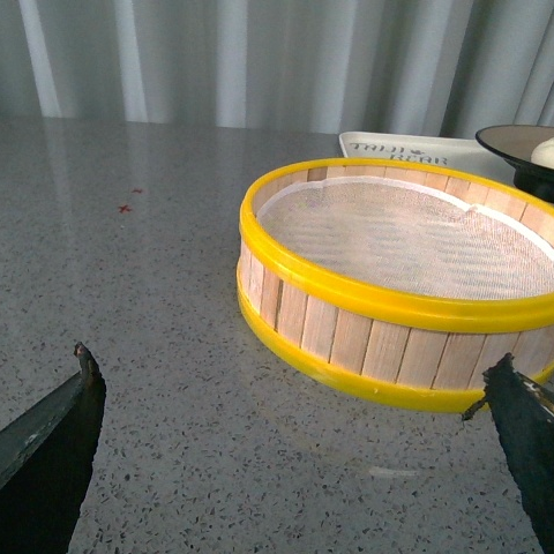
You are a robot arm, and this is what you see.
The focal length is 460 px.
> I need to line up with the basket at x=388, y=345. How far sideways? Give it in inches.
right by 2.3 inches
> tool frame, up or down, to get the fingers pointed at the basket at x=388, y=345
down
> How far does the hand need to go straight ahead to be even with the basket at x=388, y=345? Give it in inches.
4.0 inches
